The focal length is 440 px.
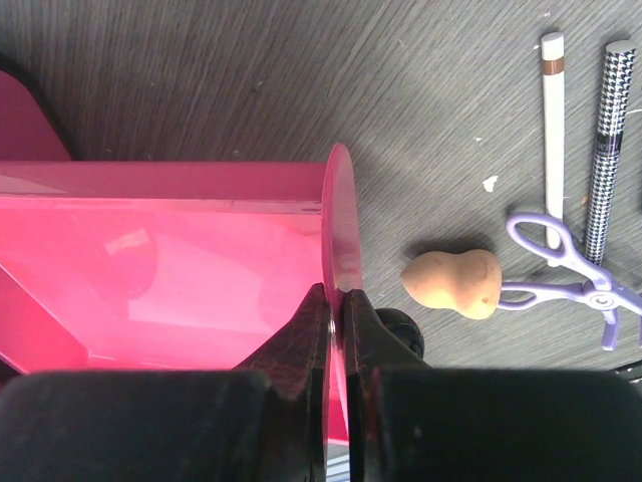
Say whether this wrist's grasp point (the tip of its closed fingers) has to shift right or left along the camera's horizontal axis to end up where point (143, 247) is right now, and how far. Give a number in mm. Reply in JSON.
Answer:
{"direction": "left", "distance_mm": 81}

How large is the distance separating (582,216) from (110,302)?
244 mm

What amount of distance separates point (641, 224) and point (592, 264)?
1.19 inches

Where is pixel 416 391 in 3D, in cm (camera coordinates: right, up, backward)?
(0.7, -1.1, -3.2)

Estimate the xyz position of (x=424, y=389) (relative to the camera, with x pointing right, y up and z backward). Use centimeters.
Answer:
(0.8, -1.1, -3.3)

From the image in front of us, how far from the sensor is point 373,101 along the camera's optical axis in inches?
7.59

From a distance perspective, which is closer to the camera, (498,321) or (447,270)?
(447,270)

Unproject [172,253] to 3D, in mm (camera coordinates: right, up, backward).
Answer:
(-63, -5, -188)

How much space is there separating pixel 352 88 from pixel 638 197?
0.14 metres

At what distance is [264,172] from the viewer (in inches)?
5.54

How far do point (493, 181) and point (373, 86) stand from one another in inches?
2.95

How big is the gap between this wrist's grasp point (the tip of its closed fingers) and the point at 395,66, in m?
0.10

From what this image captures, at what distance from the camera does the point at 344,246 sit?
0.14 m

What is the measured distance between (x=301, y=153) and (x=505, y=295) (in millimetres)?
155

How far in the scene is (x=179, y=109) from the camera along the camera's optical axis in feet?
0.72

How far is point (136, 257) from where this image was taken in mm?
195

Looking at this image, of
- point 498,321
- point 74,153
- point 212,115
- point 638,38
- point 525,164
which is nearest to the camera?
point 638,38

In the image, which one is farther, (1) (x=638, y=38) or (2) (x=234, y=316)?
(2) (x=234, y=316)

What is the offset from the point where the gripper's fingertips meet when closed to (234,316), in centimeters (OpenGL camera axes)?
(-4.9, -1.8, -6.8)

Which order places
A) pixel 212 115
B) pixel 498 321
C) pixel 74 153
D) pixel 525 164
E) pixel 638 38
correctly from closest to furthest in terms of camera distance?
pixel 638 38, pixel 525 164, pixel 212 115, pixel 74 153, pixel 498 321

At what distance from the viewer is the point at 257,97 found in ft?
0.67

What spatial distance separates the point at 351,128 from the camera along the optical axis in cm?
20.5

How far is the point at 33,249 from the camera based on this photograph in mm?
203

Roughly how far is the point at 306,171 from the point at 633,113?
0.14 m

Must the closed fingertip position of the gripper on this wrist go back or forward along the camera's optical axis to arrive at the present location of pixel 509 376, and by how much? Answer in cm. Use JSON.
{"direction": "back", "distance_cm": 11.6}

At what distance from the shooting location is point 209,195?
0.14 metres
